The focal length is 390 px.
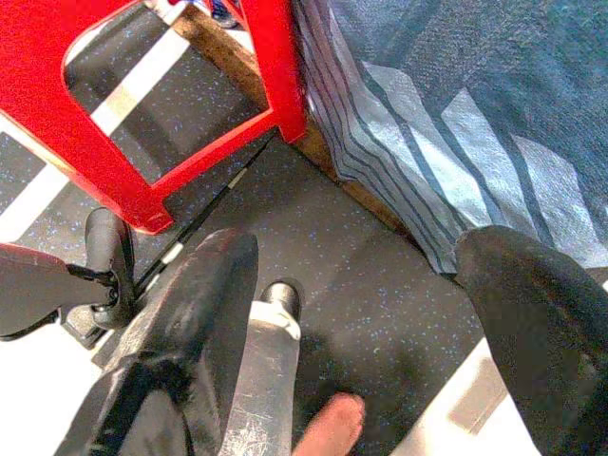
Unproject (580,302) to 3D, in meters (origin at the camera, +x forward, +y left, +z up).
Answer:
(0.062, -0.046, -0.013)

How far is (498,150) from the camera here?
282mm

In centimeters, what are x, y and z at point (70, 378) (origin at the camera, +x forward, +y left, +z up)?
(61.0, 37.2, -25.2)

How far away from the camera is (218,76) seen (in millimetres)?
666

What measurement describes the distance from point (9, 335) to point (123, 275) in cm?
21.6

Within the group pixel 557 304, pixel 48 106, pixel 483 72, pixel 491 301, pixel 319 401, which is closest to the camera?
pixel 557 304

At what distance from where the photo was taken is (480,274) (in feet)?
0.292

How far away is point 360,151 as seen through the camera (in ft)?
1.415

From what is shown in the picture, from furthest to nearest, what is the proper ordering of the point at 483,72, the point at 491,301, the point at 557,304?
the point at 483,72 → the point at 491,301 → the point at 557,304

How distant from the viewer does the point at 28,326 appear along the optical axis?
0.382 meters

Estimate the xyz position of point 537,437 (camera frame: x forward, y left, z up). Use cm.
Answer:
(7.1, -4.4, -4.1)

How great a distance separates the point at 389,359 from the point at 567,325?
0.598 metres

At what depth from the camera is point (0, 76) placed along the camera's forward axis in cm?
27.7

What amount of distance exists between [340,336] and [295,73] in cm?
40.3

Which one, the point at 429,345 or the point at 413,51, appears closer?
the point at 413,51

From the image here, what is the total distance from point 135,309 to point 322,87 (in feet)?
1.469

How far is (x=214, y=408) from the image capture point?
0.063 metres

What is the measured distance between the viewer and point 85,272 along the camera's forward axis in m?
0.491

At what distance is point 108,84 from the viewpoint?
0.646 metres

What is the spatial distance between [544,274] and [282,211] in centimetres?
57.0

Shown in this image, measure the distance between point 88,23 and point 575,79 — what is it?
32.3 cm

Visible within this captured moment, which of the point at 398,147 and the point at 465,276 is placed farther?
the point at 398,147

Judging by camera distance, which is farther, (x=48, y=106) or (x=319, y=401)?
(x=319, y=401)
